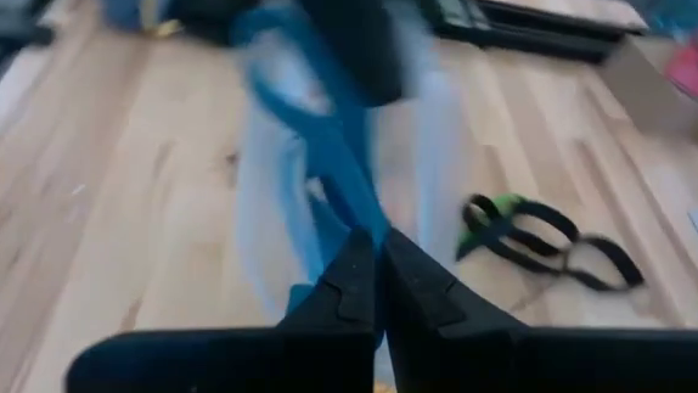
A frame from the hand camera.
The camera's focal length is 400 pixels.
depth to pixel 123,86 = 314 millimetres
d(pixel 242,170, pixel 123,86) = 126 millimetres
pixel 242,170 camera depth = 295 millimetres
distance pixel 485,138 to pixel 469,179 = 59 millimetres
